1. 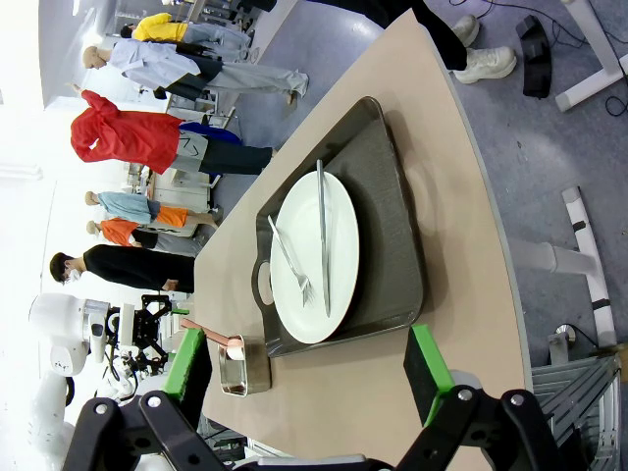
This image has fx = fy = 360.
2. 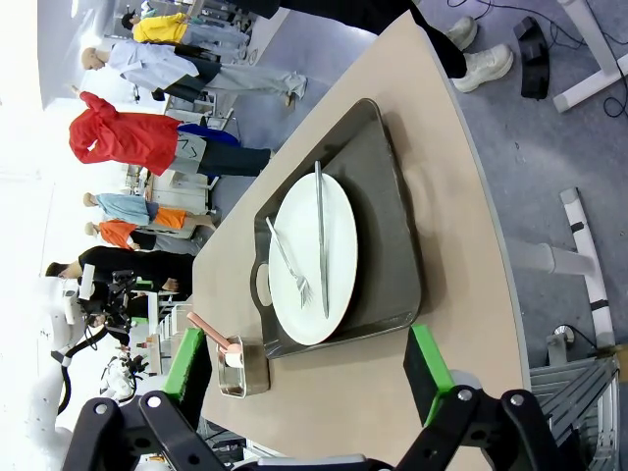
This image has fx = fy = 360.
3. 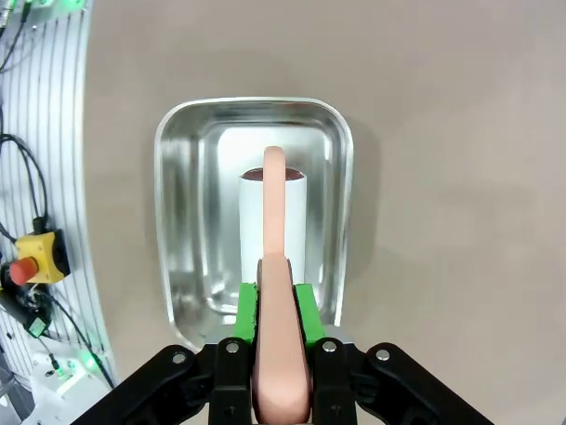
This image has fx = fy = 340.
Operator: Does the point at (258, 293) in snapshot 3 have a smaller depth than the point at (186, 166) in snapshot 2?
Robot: yep
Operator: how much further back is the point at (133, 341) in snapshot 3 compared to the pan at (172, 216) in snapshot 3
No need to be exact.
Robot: 82 mm
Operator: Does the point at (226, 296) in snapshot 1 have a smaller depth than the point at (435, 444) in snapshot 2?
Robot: nope
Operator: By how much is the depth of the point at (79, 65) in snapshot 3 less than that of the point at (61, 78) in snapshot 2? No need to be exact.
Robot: 2761 mm
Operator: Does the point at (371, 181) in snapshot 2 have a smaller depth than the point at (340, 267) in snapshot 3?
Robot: nope
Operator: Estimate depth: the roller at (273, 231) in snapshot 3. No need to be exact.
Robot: 161 mm
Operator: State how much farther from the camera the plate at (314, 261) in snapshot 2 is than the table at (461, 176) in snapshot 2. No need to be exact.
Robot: 193 mm
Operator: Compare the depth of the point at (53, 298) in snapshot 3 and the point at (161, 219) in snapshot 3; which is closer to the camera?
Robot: the point at (161, 219) in snapshot 3
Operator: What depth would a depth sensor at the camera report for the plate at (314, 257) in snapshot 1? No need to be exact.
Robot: 529 mm
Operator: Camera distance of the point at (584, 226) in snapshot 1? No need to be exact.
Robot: 814 mm
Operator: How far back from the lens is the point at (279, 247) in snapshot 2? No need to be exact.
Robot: 605 mm
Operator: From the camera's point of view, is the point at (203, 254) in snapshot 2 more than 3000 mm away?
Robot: nope
